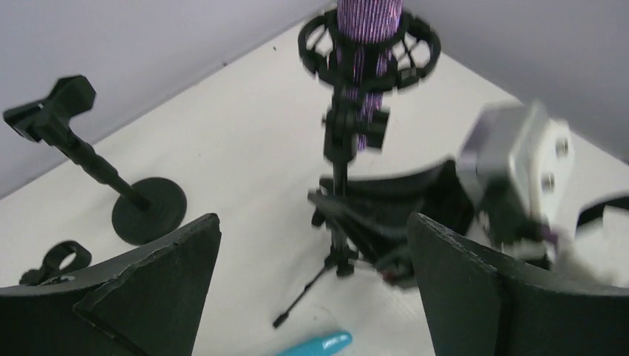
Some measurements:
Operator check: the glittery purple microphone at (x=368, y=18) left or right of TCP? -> Right.
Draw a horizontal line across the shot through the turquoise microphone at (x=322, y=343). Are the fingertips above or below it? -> Above.
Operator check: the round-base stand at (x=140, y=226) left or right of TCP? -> Left.
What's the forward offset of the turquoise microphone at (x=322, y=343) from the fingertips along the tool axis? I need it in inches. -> About 0.4in.
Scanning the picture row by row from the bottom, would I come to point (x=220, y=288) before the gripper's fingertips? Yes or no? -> Yes.
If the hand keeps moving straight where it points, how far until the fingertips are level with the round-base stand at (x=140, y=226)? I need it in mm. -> About 162mm.
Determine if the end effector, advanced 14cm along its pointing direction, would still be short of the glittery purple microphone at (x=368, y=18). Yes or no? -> No.
